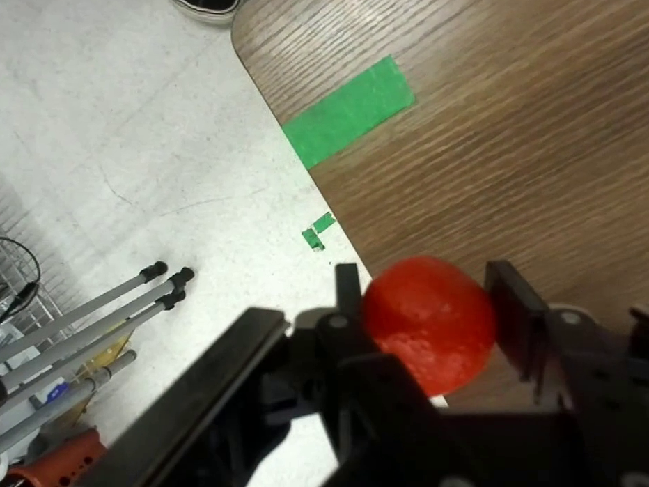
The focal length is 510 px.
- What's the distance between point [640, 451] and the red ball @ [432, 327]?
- I get 7.5 cm.
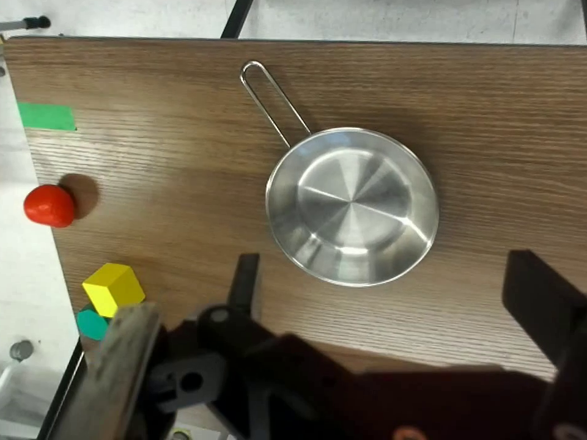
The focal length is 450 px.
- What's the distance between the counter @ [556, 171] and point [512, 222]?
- I get 4.8 cm.
